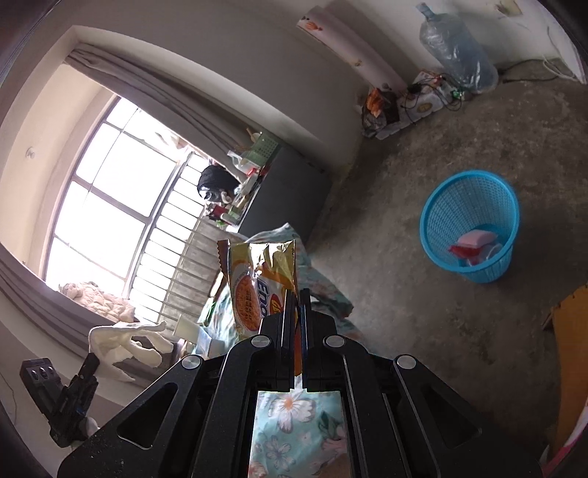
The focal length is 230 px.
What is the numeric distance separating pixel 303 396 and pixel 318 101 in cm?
140.2

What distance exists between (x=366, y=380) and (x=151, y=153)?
286.8cm

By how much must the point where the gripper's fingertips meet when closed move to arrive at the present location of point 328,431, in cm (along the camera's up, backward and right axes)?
(-14.3, -2.9, 2.5)

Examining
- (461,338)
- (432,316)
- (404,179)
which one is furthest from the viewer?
(404,179)

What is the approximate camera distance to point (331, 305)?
455mm

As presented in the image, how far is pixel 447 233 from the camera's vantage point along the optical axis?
0.527 metres

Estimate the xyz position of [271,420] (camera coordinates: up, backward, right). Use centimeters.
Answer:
(-21.0, -20.4, -3.5)

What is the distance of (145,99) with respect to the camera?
3.250 ft

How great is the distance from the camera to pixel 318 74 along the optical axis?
113.4 cm

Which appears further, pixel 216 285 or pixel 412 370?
pixel 216 285

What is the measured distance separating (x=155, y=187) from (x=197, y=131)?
1352 millimetres

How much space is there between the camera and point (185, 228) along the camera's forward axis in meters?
2.226

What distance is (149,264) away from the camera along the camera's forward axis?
2060 mm

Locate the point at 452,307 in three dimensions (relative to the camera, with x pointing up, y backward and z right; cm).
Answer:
(-18.5, -51.7, 42.8)

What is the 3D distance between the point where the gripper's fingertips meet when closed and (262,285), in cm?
2.7

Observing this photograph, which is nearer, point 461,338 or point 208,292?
point 461,338

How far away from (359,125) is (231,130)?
0.849 metres

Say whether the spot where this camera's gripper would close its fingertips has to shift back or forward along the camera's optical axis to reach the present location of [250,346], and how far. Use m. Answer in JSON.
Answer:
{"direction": "back", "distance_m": 0.048}

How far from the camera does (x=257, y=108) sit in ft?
3.706

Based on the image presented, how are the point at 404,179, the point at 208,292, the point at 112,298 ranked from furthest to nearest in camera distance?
the point at 208,292 > the point at 112,298 > the point at 404,179

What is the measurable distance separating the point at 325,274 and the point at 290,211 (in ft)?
1.411

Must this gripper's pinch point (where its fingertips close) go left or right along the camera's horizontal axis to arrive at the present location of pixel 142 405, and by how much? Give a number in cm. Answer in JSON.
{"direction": "left", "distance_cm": 4.9}

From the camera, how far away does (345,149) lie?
1302 mm

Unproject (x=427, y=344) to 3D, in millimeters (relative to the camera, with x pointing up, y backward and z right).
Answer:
(-293, -528, 364)

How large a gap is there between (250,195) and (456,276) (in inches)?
43.07

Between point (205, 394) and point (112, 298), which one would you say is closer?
point (205, 394)

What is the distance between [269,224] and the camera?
1232mm
